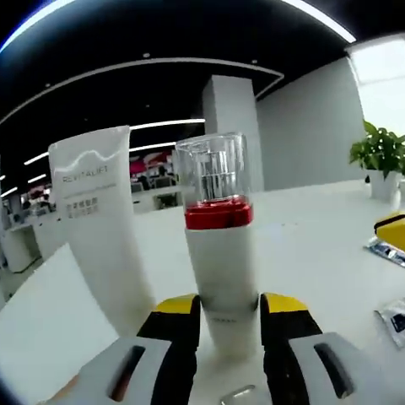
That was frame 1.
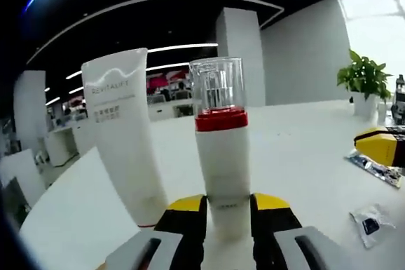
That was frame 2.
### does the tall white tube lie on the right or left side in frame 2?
left

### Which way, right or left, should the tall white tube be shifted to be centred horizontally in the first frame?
right

